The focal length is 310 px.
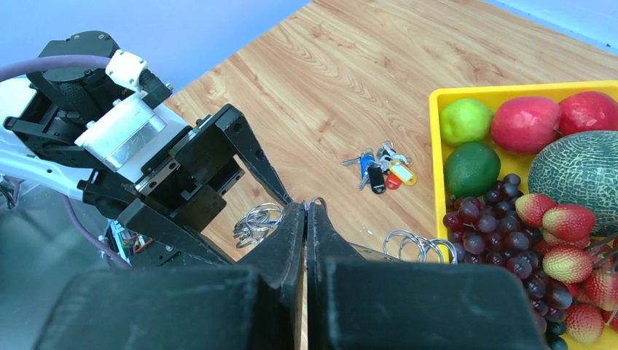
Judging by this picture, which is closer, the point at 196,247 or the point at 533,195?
the point at 196,247

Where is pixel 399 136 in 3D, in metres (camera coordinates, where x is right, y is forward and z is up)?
(0.156, 0.519, 0.060)

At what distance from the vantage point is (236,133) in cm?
24.5

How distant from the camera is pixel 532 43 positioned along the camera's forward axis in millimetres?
549

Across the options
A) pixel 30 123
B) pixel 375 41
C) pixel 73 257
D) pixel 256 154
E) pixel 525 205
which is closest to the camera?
pixel 256 154

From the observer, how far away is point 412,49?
0.60 m

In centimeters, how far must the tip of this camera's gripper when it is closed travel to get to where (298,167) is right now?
38.6

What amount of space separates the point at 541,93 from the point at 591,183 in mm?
176

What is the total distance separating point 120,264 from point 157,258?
0.07 metres

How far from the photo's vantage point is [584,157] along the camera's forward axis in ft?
1.06

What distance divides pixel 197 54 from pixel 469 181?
0.63 m

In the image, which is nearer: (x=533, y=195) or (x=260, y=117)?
(x=533, y=195)

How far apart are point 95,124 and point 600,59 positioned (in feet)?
2.30

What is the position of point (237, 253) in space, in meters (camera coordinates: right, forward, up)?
(-0.105, 0.484, -0.124)

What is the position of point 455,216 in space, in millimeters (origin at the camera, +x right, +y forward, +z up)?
(171, 355, -49)

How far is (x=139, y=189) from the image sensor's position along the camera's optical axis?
21.9cm

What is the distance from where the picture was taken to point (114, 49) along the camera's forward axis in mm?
232

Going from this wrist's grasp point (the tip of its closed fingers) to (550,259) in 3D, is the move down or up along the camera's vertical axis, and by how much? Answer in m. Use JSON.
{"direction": "down", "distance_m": 0.069}

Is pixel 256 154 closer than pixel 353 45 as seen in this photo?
Yes

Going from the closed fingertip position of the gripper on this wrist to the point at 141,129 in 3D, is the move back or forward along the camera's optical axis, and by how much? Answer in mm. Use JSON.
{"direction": "forward", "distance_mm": 40}

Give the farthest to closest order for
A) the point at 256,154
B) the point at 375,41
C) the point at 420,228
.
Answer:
the point at 375,41 > the point at 420,228 > the point at 256,154

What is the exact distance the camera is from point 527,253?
1.032 feet

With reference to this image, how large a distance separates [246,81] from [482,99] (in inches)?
17.62

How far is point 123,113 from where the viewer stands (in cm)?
18.2

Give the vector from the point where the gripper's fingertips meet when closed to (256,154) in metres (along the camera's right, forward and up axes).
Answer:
(-0.036, 0.116, 0.033)

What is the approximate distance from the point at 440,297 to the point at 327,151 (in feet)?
1.67

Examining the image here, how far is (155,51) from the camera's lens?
0.67 meters
